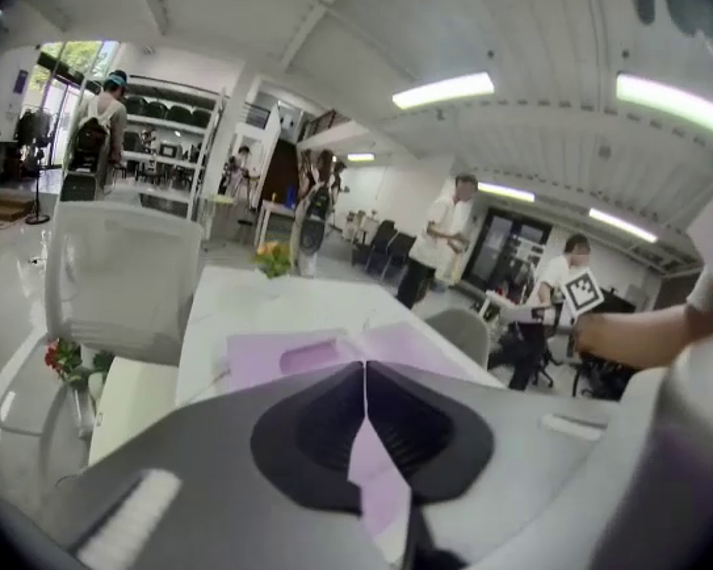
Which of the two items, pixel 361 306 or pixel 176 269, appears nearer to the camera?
pixel 176 269

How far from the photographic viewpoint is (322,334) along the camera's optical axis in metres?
0.43

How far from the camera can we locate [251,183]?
394.6cm

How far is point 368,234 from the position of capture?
14.415ft

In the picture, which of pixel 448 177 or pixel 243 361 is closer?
pixel 243 361

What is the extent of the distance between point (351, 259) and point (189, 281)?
3972 mm

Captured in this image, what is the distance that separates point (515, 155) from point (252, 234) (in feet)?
14.89

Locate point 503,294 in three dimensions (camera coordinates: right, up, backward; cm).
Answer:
(183.3, -15.7, -212.7)

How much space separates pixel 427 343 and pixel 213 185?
10.568 feet

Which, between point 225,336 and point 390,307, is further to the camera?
point 390,307

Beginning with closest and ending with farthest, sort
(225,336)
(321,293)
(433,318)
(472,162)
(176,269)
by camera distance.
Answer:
(225,336), (176,269), (321,293), (433,318), (472,162)

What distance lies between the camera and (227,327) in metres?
0.36

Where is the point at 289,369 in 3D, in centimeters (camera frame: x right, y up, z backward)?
(-11.8, -15.2, -33.1)

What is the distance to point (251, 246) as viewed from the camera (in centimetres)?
295.2

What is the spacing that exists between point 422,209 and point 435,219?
2.63 meters

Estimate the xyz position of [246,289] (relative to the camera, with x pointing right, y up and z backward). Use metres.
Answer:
(-0.303, -0.017, -0.502)

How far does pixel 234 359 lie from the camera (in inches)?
11.83

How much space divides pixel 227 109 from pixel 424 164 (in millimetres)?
3767

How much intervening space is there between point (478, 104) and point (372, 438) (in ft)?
10.32

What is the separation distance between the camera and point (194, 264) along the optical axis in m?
0.42

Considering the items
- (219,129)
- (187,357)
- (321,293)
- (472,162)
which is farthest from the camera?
(472,162)

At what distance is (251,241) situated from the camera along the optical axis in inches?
119.41

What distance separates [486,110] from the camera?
1556 mm
